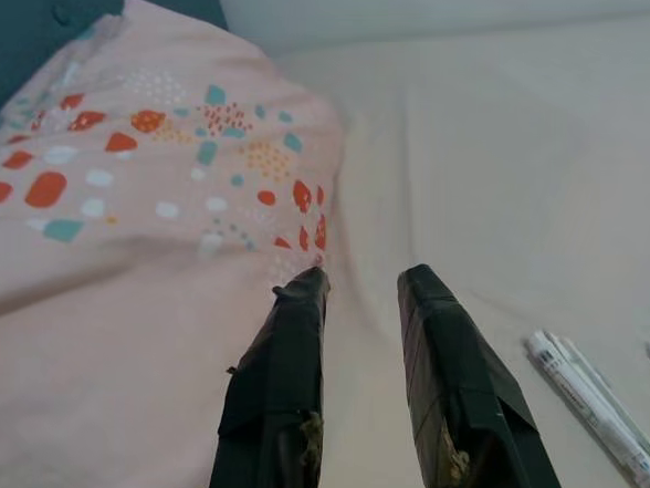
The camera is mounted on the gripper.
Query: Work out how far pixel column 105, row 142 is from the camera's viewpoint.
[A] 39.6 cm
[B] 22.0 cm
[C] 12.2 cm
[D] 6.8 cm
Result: A
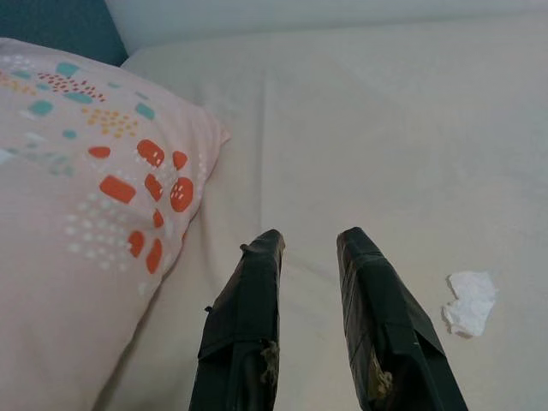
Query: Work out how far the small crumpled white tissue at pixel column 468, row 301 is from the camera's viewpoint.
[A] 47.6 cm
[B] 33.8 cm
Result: B
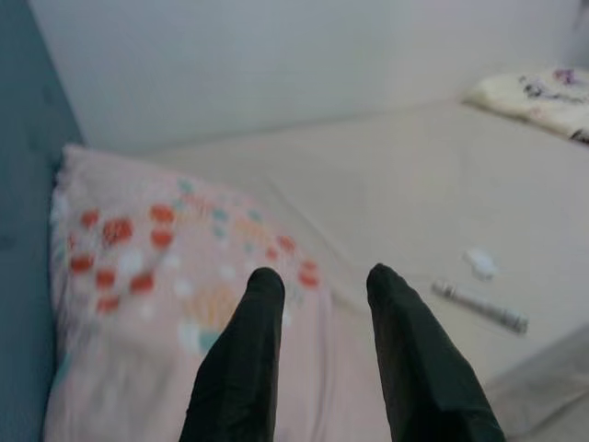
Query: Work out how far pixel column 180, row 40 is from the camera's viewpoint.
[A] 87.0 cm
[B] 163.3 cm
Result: A
